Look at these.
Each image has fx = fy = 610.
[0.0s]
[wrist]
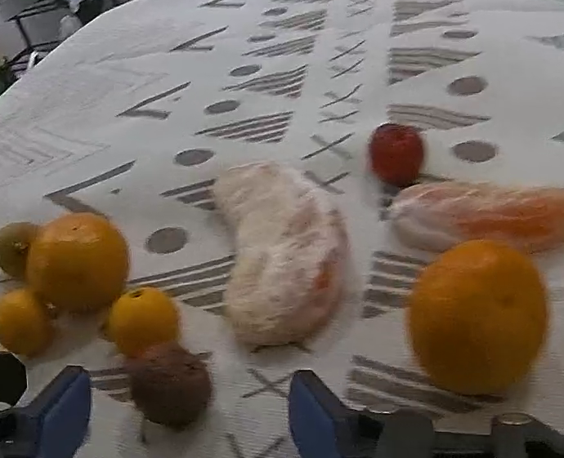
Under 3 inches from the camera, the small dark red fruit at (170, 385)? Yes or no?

no

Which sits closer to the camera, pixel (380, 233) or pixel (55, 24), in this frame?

pixel (380, 233)

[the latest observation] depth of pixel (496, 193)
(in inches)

roughly 7.8 inches

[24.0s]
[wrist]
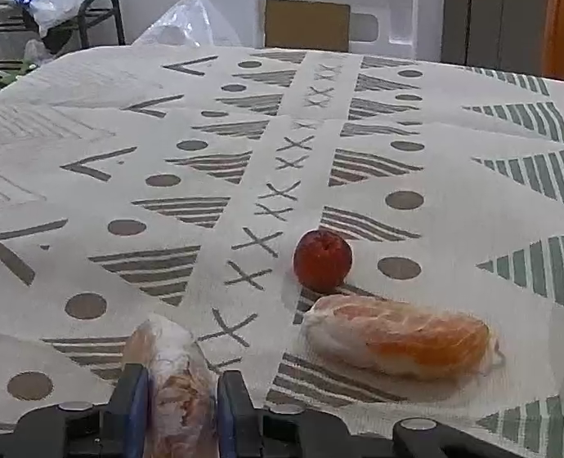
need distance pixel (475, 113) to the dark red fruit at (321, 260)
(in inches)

roughly 7.8 inches

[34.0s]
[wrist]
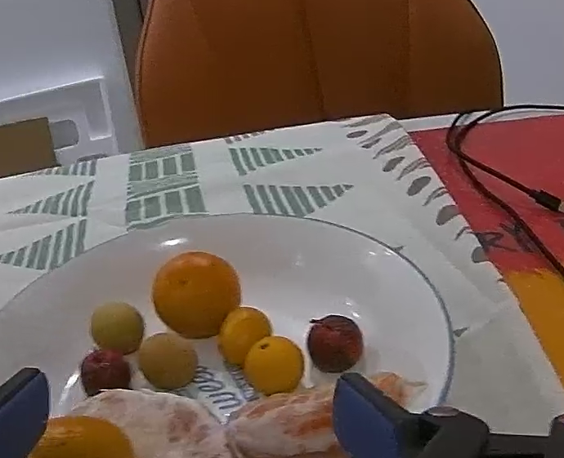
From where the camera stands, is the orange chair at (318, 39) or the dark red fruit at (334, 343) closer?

the dark red fruit

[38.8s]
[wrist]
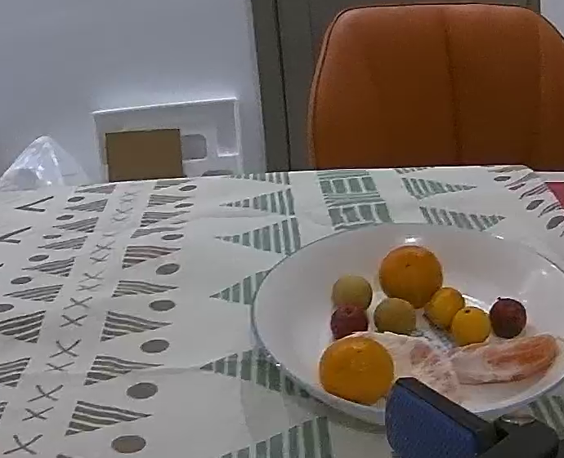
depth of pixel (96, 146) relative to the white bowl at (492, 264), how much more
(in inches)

roughly 58.6 inches

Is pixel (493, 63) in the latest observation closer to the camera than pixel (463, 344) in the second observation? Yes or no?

no

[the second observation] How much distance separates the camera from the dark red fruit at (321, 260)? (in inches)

roughly 9.6 inches

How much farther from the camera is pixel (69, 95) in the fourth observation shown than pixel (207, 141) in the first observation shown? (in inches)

61.0 inches

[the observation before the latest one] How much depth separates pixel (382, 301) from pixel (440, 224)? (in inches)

roughly 2.7 inches

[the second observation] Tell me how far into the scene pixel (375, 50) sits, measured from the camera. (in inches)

roughly 64.6 inches

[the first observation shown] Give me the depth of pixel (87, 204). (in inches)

roughly 10.7 inches

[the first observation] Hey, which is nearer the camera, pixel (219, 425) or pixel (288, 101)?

pixel (219, 425)

